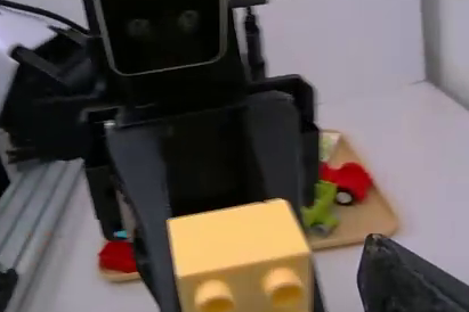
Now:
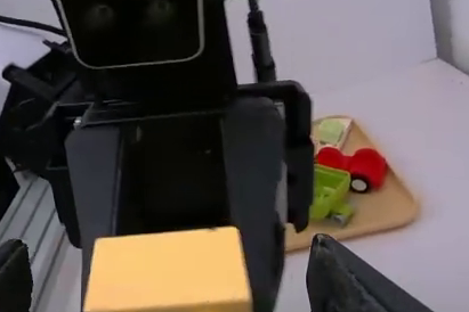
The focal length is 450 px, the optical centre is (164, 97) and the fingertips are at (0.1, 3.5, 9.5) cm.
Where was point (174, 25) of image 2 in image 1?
[197, 33]
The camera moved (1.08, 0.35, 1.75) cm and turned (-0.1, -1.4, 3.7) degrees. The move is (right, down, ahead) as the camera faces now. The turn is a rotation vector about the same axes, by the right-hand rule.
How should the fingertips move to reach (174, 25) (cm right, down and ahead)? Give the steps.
In image 1: (197, 33)
Lens distortion: small
Corrected for the turn = (197, 33) rotated by (0.1, 1.4, -3.7) degrees = (204, 30)
Shift in x = 204 − 174 = 30 px
Pixels from centre = 204 − 164 = 40 px
Depth = (focal length × move right − pixels from centre × move ahead) / shift = (450 × 1.08 − 40 × 1.75) / 30 = (486 − 70) / 30 = 416 / 30 = 13.9 cm
Right of the camera = (x − centre x) × depth / focal length = (174 − 164) × 13.9 / 450 = 0.3 cm
Down from the camera = (y − centre y) × depth / focal length = (25 − 97) × 13.9 / 450 = -2.2 cm
Offset = (right, down, depth) − fingertips = (0.3, -2.2, 13.9) − (0.1, 3.5, 9.5) = (0.2, -5.7, 4.4) cm
If I closed now, would that point be between the fingertips? no
